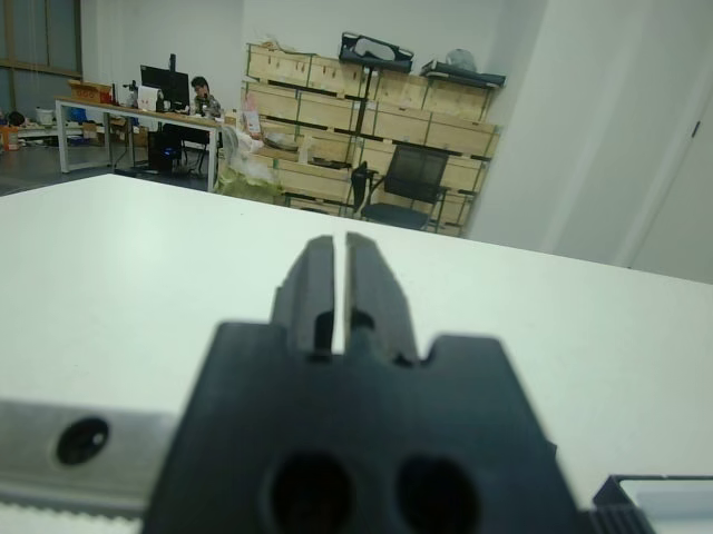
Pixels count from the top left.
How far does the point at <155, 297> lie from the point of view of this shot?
0.9 feet
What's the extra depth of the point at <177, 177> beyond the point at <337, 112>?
1.7 feet
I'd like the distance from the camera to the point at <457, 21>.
9.7 feet
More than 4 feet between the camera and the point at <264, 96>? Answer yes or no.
yes
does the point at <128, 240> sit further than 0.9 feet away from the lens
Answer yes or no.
yes
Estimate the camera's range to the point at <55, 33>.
12.1 feet
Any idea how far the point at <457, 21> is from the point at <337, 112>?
4.5 feet
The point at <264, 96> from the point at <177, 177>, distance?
4.2 feet
